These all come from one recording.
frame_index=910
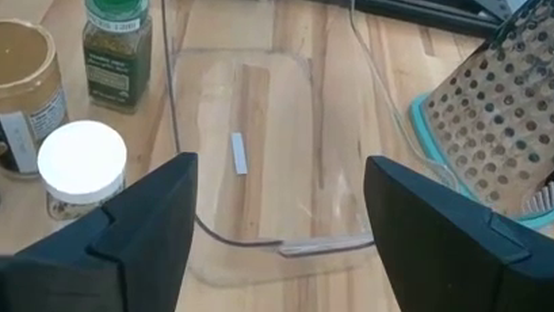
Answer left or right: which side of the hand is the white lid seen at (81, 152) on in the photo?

left

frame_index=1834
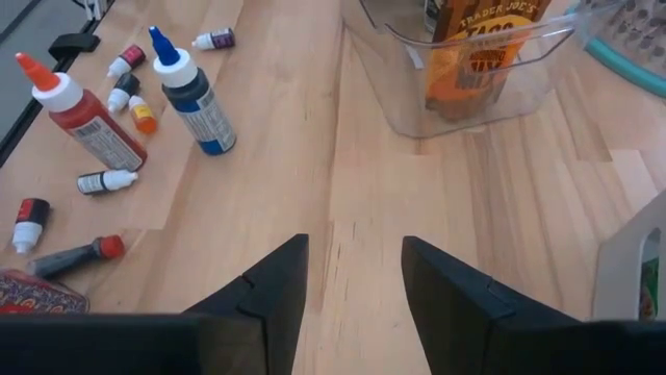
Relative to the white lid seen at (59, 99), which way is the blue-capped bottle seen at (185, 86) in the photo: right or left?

right

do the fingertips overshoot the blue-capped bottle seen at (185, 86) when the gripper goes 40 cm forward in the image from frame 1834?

yes

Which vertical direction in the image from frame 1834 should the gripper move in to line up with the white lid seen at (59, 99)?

up

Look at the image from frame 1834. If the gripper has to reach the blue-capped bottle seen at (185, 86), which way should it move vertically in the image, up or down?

up

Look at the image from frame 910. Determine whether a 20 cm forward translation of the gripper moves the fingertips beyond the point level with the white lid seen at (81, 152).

yes

